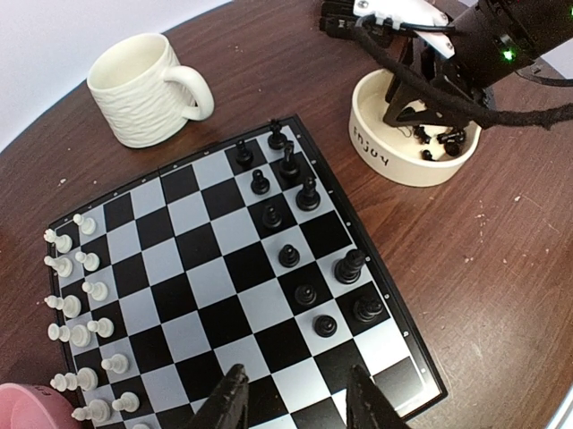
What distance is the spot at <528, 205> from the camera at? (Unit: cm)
Somewhere near 25.5 centimeters.
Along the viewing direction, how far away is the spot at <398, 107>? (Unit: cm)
About 22.7 centimeters from the camera.
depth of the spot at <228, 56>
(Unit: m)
Depth: 0.345 meters.
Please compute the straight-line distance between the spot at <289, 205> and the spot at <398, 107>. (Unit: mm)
Somewhere around 122 millimeters.
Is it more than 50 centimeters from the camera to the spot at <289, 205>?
No
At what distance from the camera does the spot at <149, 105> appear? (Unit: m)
Close to 0.243 meters.
